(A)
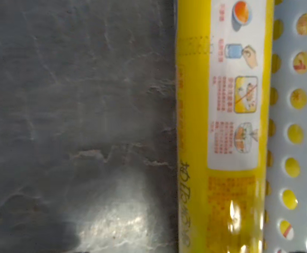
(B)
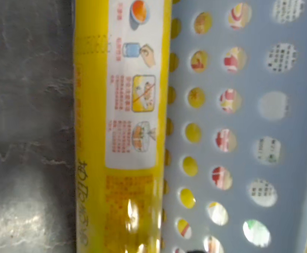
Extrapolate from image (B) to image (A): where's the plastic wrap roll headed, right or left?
right
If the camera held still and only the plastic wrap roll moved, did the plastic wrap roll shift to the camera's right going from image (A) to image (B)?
no
